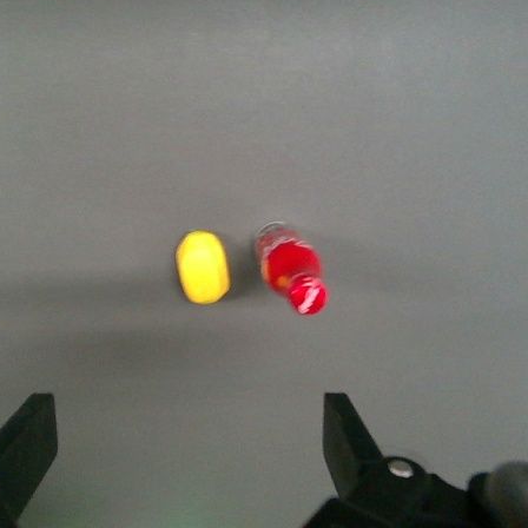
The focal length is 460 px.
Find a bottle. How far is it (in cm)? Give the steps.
Pixel: (290, 262)
Endpoints: (272, 288), (312, 248)
Size in pixels = √((312 − 272)² + (288 − 248)²) = 57 px
True size ≈ 4.9 cm
Distance = focal length × true size ÷ size in pixels = 460 × 4.9 ÷ 57 = 39.5 cm
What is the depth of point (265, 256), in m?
0.408
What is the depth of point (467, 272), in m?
0.521
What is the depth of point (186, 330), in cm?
53.0
